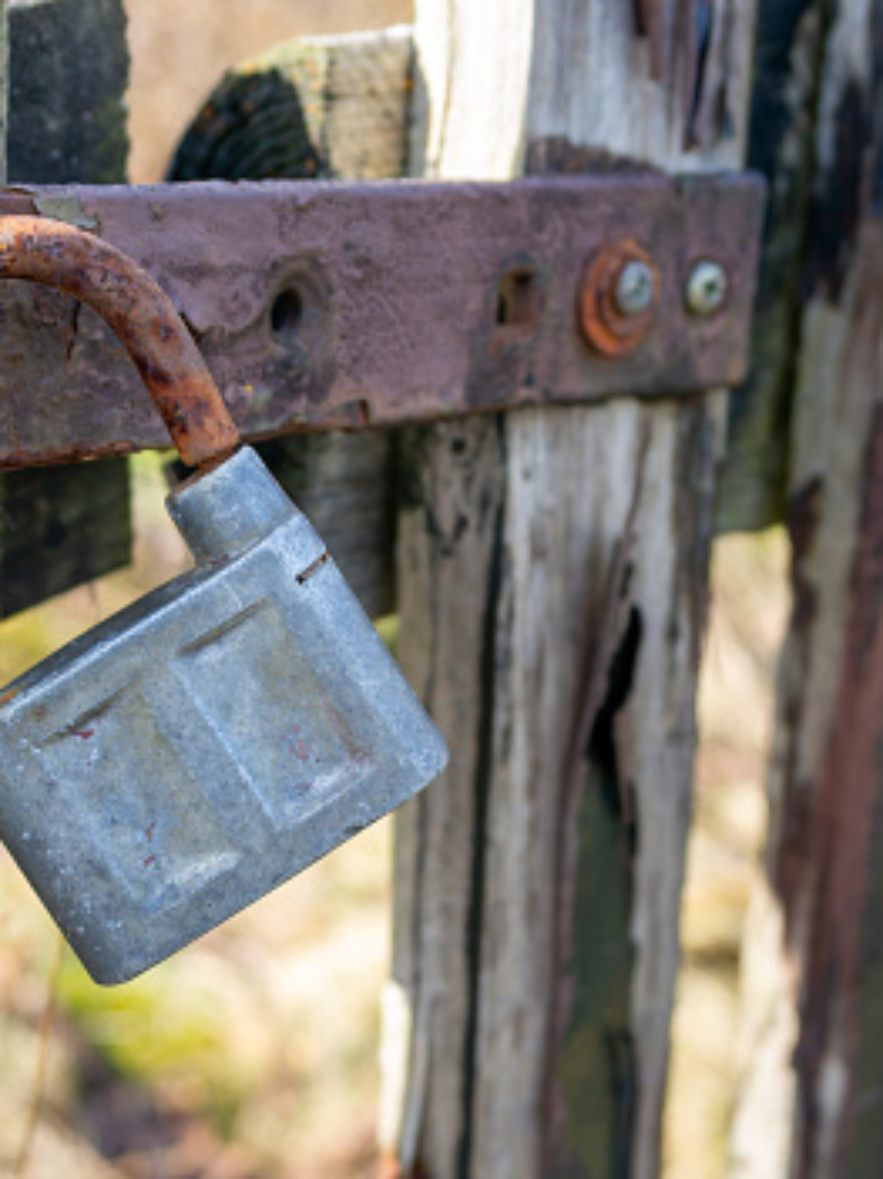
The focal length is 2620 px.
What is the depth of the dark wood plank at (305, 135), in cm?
46.4
